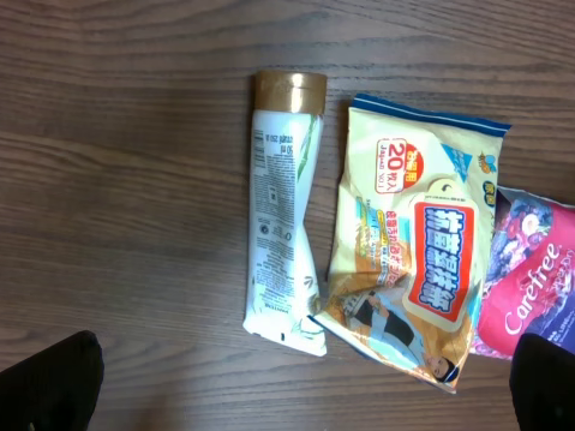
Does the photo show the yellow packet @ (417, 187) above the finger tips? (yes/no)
Yes.
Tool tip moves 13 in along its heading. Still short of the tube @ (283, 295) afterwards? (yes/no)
No.
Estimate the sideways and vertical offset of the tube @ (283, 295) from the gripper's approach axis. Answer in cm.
It's 1.2 cm left and 10.7 cm down in the gripper's frame.
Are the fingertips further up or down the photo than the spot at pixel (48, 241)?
In the photo, the fingertips appear further down.
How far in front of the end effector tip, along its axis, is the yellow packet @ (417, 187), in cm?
About 18.7 cm.
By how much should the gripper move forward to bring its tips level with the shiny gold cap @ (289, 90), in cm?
It's 18.4 cm.
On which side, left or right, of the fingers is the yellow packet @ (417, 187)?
That's right.
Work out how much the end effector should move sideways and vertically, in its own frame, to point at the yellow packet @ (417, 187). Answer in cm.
You'd move 8.3 cm right and 3.1 cm down.
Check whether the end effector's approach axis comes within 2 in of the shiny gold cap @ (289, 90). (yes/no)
Yes.
